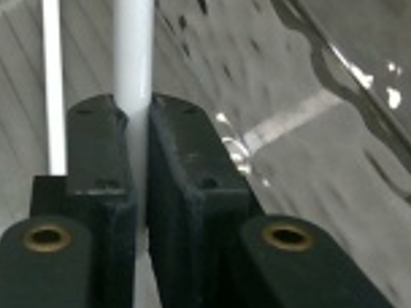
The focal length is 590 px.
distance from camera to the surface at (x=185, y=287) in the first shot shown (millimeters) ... 81
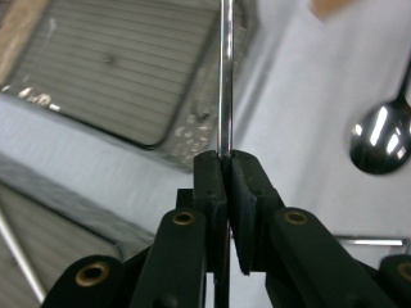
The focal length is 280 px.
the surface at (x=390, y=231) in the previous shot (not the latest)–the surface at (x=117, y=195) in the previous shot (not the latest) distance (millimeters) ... 120
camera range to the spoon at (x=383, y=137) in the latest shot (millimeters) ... 185
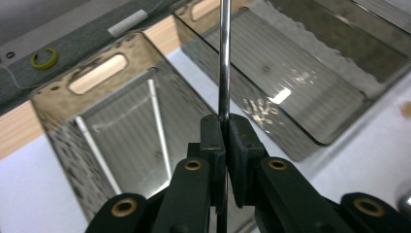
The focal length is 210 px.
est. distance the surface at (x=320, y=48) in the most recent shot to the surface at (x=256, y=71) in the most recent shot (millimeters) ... 99
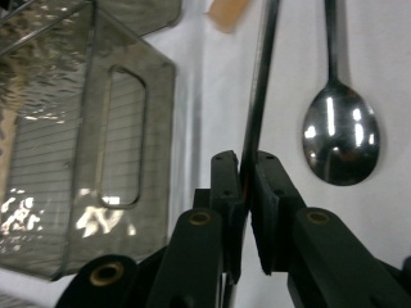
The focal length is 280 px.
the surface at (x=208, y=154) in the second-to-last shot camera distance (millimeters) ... 77
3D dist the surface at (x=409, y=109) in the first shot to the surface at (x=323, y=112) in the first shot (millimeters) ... 64
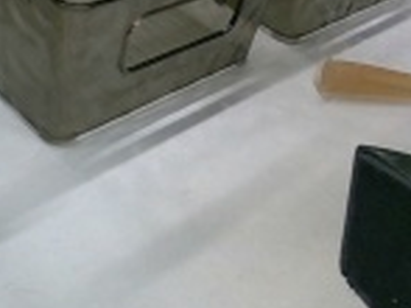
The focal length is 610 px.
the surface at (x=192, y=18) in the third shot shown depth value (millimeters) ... 329
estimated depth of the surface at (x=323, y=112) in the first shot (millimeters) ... 180
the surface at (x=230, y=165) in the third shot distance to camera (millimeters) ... 91
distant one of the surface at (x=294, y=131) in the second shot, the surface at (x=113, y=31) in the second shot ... surface at (x=113, y=31) in the second shot
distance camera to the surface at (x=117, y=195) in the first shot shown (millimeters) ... 76
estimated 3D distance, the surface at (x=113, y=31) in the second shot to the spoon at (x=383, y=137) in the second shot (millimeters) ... 260
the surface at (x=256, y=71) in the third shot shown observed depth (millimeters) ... 323
